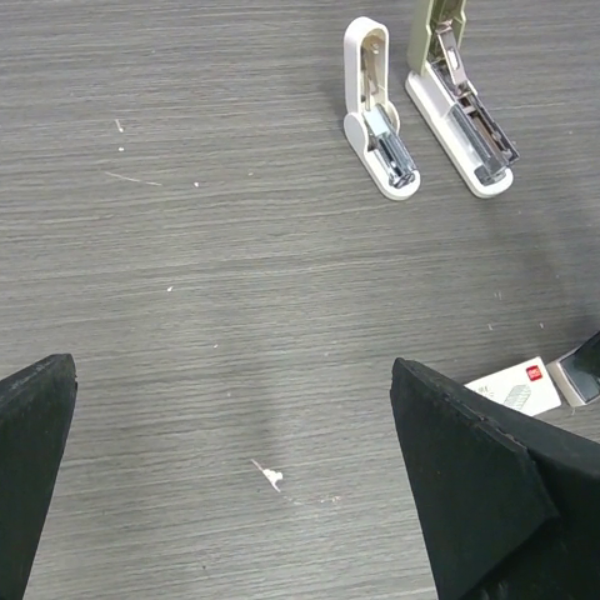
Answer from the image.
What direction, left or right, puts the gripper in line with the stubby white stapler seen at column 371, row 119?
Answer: right
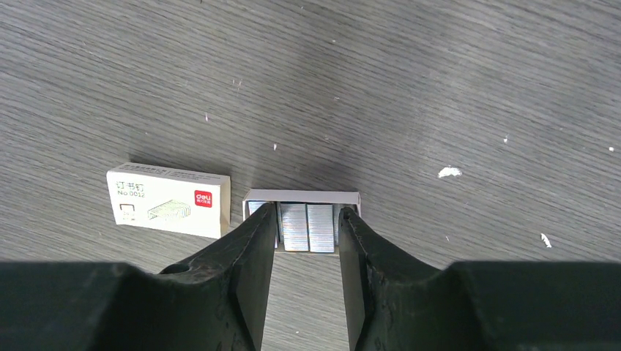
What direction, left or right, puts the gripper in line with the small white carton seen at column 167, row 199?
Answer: left
